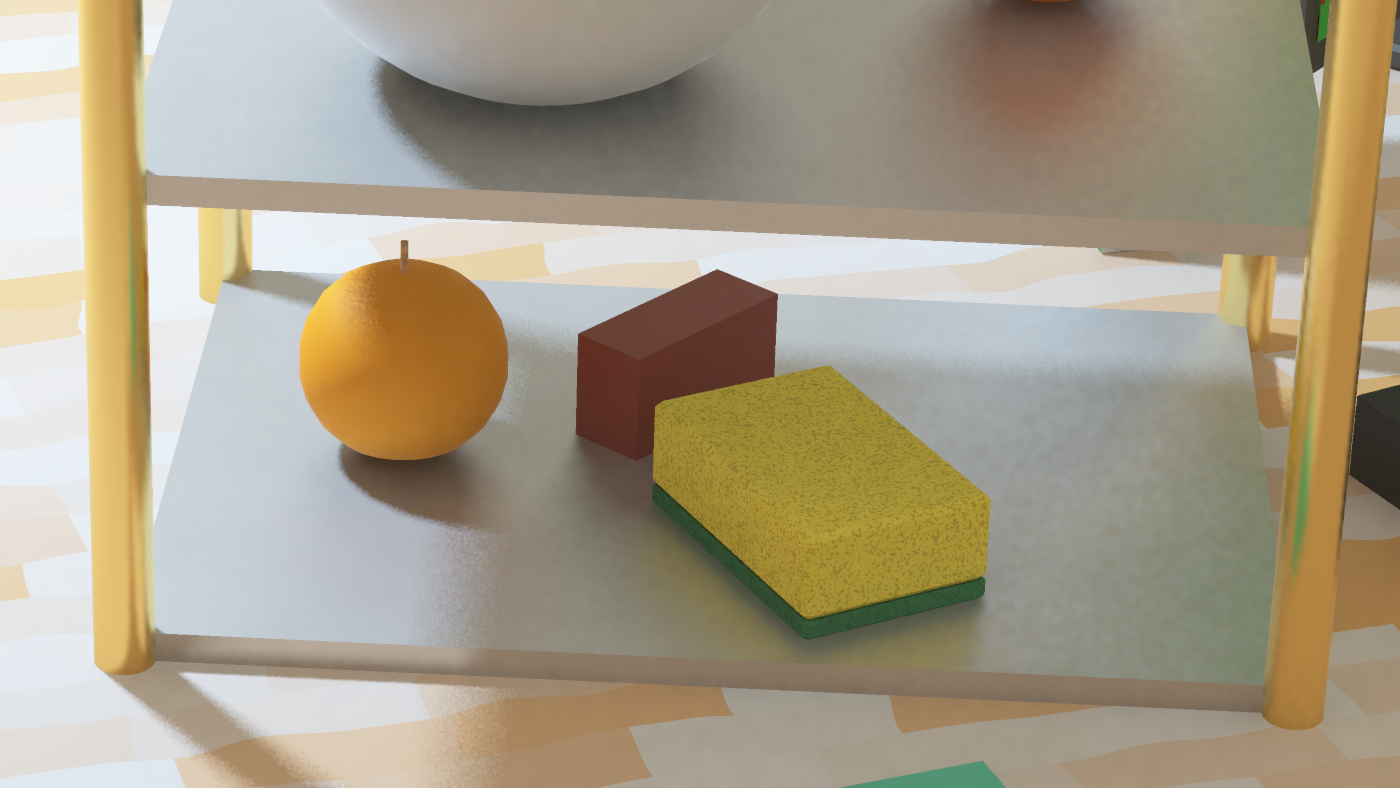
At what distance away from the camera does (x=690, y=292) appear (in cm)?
155.4

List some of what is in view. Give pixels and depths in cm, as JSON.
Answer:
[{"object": "sponge", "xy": [820, 501], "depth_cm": 143.7}]

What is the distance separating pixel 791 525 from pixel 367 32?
18.5 centimetres

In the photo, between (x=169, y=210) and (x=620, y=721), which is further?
(x=169, y=210)

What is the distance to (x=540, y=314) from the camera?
5.298ft

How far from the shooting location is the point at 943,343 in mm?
1606

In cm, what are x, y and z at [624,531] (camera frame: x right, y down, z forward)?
(-2.2, 4.1, 148.8)

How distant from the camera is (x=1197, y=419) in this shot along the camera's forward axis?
1.564 m

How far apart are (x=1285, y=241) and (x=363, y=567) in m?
0.291

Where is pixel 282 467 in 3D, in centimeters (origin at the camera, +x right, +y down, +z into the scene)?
(-12.5, 2.2, 151.6)

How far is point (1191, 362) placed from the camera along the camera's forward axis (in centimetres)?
160.0

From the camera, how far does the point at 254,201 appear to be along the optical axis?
1.363m

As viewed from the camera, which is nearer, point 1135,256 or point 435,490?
point 435,490

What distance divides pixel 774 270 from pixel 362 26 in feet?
1.036

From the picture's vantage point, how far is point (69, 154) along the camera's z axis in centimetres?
173.4

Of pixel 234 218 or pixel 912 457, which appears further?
pixel 234 218

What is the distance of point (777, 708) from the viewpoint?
1.417 meters

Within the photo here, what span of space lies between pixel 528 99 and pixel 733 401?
0.140 metres
